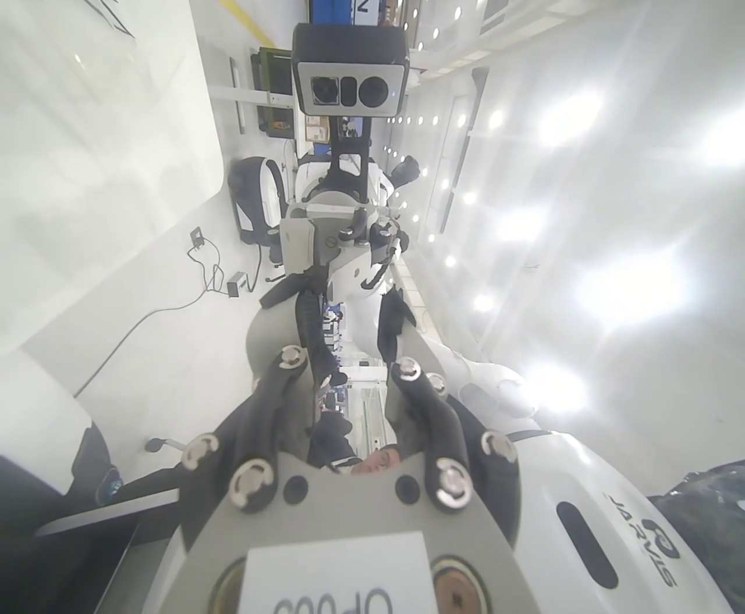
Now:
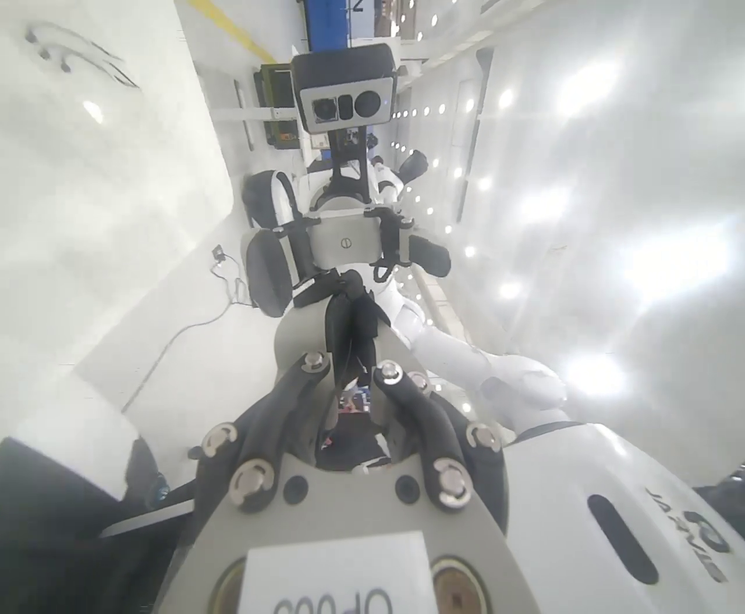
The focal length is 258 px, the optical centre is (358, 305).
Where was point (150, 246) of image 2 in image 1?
[129, 214]
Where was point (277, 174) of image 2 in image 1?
[267, 162]
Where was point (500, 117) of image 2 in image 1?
[489, 135]
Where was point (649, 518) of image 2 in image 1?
[612, 525]
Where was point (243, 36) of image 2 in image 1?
[243, 15]
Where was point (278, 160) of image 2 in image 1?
[269, 147]
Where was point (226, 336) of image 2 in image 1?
[198, 324]
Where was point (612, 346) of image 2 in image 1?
[573, 364]
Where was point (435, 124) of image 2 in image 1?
[427, 134]
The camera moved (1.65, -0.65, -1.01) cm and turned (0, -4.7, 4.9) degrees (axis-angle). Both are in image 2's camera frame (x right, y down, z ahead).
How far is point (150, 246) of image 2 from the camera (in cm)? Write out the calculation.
In image 1: (129, 214)
Lens distortion: small
Without the rotation = (129, 214) rotated by (0, 4.7, -4.9) degrees = (158, 238)
Disparity in x = 158 - 150 = 8 px, too small to triangulate
Depth: about 27.8 cm
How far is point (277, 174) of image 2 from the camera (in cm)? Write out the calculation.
In image 1: (267, 162)
Lens distortion: small
Without the rotation = (267, 162) rotated by (0, 4.7, -4.9) degrees = (279, 173)
Disparity in x = 279 - 277 = 2 px, too small to triangulate
Depth: about 218.9 cm
